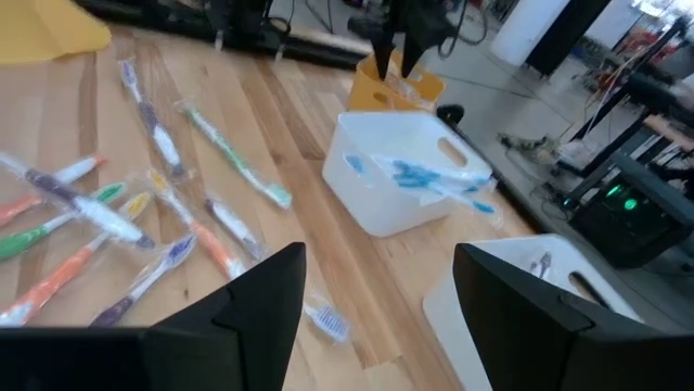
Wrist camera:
Measured at the fingertips, my distance to the scattered toothbrushes at pixel (x=234, y=158) is 32.5 cm.
